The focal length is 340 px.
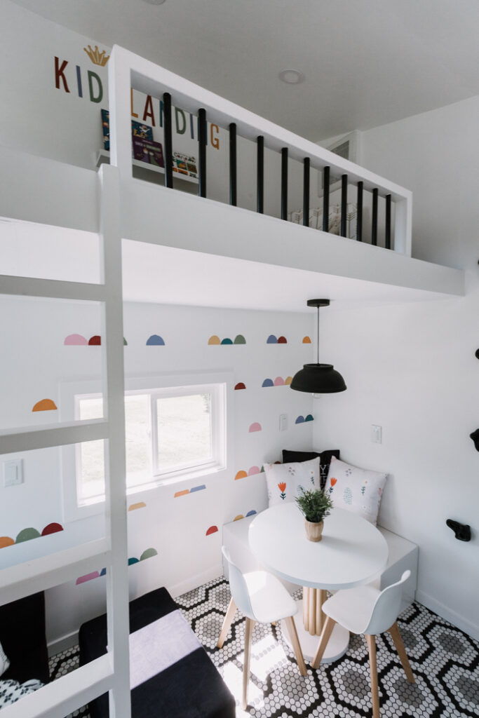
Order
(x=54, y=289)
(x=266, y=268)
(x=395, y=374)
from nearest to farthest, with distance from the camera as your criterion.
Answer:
(x=54, y=289) → (x=266, y=268) → (x=395, y=374)

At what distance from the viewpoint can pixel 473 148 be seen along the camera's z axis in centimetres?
206

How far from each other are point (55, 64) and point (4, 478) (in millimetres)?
2263

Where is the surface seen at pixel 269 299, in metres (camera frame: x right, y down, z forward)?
(0.18, -0.37, 2.06)

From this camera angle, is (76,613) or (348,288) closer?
(348,288)

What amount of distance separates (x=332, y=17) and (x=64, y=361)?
2.21 m

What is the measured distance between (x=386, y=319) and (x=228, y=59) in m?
1.99

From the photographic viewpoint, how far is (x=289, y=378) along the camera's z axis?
3.09 m

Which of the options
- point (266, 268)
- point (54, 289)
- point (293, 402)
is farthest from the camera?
point (293, 402)

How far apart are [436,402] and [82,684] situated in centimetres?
240

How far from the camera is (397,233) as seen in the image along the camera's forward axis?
189 centimetres

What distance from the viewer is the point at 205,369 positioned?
2555 mm

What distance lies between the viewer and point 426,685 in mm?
1860

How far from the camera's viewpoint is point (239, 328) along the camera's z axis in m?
2.73

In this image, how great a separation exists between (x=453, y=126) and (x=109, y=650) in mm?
3017

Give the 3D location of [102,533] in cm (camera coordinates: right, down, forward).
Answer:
(-86, 110, 213)

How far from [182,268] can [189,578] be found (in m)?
2.43

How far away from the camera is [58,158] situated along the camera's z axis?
1894mm

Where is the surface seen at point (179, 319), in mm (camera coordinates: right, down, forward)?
(-427, -284, 2422)

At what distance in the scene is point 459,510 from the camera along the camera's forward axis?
7.40 ft

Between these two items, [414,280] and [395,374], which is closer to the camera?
[414,280]

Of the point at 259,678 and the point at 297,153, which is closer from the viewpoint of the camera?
the point at 297,153

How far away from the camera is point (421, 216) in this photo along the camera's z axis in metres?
2.36
